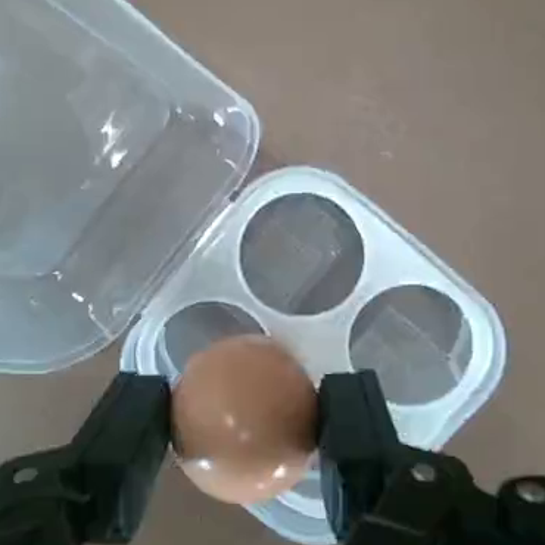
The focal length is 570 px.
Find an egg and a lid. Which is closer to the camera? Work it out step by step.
Egg: pixel (243, 408), depth ≈ 12.6 cm
Lid: pixel (21, 156), depth ≈ 15.4 cm
Compare the depths: 12.6 < 15.4
Closer: egg
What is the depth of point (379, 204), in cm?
21.3
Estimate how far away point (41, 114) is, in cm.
14.9
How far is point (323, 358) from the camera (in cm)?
18.9
